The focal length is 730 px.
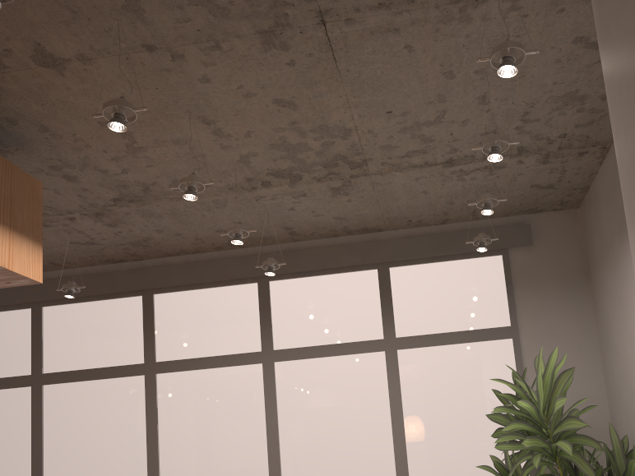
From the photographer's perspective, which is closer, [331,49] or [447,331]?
[331,49]

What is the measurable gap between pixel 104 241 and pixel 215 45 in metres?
2.91

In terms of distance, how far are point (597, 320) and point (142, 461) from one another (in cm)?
383

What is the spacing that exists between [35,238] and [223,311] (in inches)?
92.3

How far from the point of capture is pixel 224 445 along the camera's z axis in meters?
5.81

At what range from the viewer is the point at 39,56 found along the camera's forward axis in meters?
3.36

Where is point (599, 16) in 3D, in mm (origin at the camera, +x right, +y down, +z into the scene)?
(743, -581, 1957)

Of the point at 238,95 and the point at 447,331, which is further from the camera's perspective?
the point at 447,331

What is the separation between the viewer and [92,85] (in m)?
3.62

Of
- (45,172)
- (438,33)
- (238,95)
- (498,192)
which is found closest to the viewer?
(438,33)

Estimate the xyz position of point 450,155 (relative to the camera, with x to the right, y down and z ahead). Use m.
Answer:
(0.85, -0.52, 4.67)

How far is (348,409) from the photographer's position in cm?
571

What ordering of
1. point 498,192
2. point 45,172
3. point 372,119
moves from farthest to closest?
point 498,192 > point 45,172 > point 372,119

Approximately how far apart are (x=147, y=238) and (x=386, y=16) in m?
3.23

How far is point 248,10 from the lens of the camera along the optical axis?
3.13 metres

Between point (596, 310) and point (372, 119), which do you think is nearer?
point (372, 119)

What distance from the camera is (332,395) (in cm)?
577

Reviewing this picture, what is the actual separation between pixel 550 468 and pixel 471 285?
5.10 feet

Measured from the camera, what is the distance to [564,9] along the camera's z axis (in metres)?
3.24

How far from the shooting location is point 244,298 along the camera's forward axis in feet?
20.1

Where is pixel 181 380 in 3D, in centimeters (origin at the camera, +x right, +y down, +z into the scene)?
(-114, 119, 604)

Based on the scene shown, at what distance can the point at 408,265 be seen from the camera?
19.6 feet

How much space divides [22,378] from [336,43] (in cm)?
443
